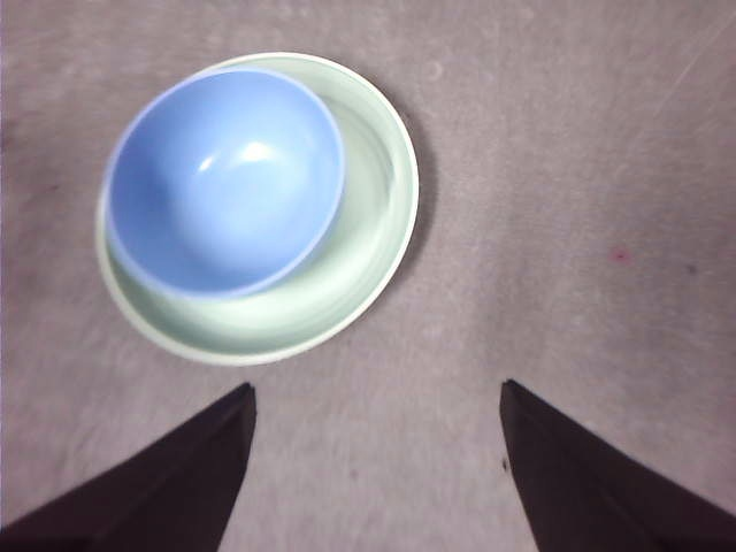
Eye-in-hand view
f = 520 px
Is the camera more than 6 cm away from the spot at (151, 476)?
Yes.
